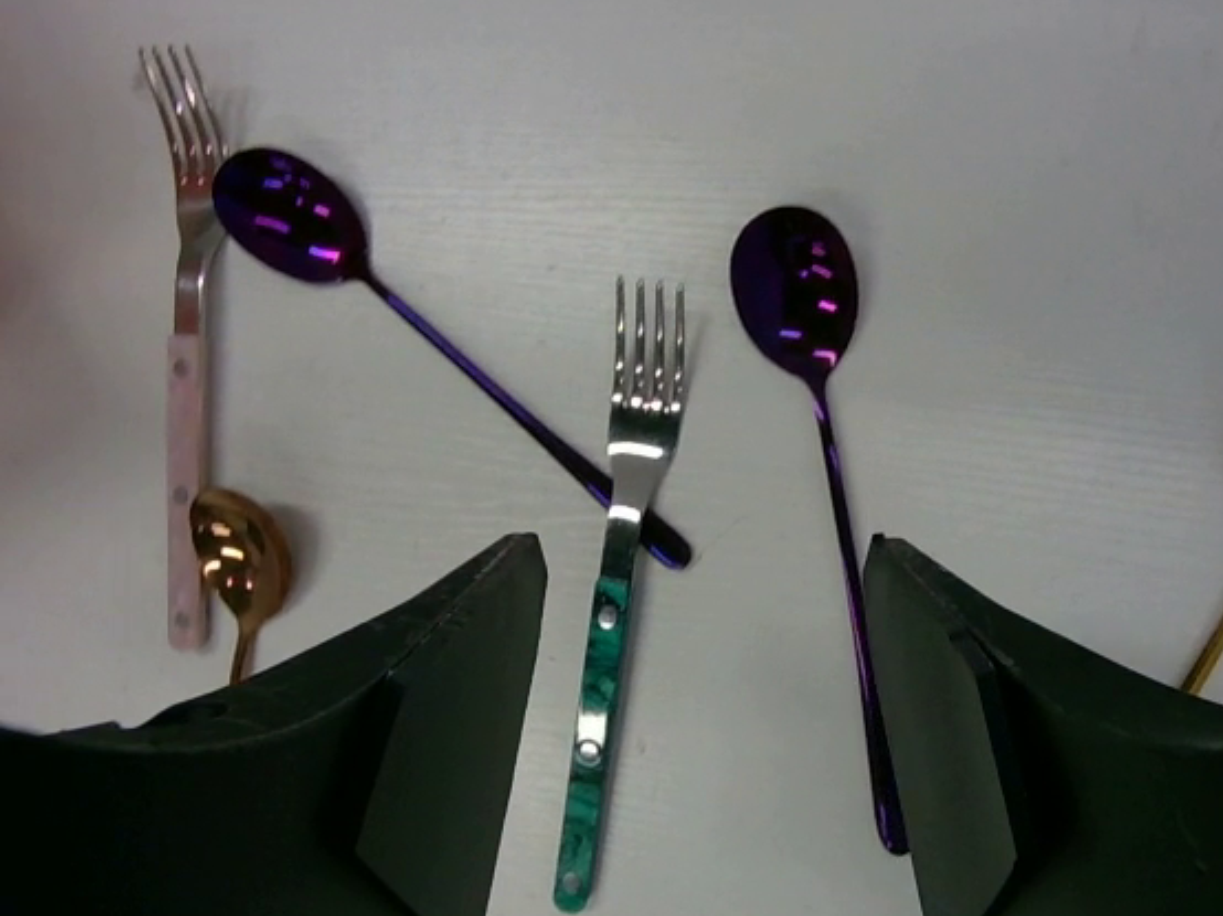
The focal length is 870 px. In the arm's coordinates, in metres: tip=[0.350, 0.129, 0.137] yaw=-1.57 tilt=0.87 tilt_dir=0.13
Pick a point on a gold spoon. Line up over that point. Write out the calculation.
Gold spoon: at (243, 548)
Where the gripper would land: (772, 498)
Offset right in the picture ≈ -0.176 m
Offset up in the picture ≈ -0.016 m
Picture right, in the arm's axes = (cos(yaw), sin(yaw)) = (cos(-1.57), sin(-1.57)) = (0.001, -1.000)
Picture up, in the arm's axes = (-sin(yaw), cos(yaw)) = (1.000, 0.001)
Move = offset right × picture right + offset up × picture up = -0.176 × (0.001, -1.000) + (-0.016) × (1.000, 0.001) = (-0.016, 0.176) m
New position = tip + move = (0.350, 0.129) + (-0.016, 0.176) = (0.334, 0.305) m
Length of the move = √((-0.016)² + 0.176²) = 0.177 m
Lined up already (within 0.02 m)? 0.177 ≥ 0.02, so no
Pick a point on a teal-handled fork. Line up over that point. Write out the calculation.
Teal-handled fork: at (645, 405)
Where the gripper would land: (772, 498)
Offset right in the picture ≈ -0.042 m
Offset up in the picture ≈ 0.031 m
Picture right, in the arm's axes = (cos(yaw), sin(yaw)) = (cos(-1.57), sin(-1.57)) = (0.001, -1.000)
Picture up, in the arm's axes = (-sin(yaw), cos(yaw)) = (1.000, 0.001)
Move = offset right × picture right + offset up × picture up = -0.042 × (0.001, -1.000) + 0.031 × (1.000, 0.001) = (0.031, 0.042) m
New position = tip + move = (0.350, 0.129) + (0.031, 0.042) = (0.381, 0.171) m
Length of the move = √(0.031² + 0.042²) = 0.052 m
Lined up already (within 0.02 m)? 0.052 ≥ 0.02, so no
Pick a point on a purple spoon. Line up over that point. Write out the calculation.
Purple spoon: at (791, 265)
Where the gripper would land: (772, 498)
Offset right in the picture ≈ 0.008 m
Offset up in the picture ≈ 0.071 m
Picture right, in the arm's axes = (cos(yaw), sin(yaw)) = (cos(-1.57), sin(-1.57)) = (0.001, -1.000)
Picture up, in the arm's axes = (-sin(yaw), cos(yaw)) = (1.000, 0.001)
Move = offset right × picture right + offset up × picture up = 0.008 × (0.001, -1.000) + 0.071 × (1.000, 0.001) = (0.071, -0.008) m
New position = tip + move = (0.350, 0.129) + (0.071, -0.008) = (0.421, 0.121) m
Length of the move = √(0.071² + (-0.008)²) = 0.071 m
Lined up already (within 0.02 m)? 0.071 ≥ 0.02, so no
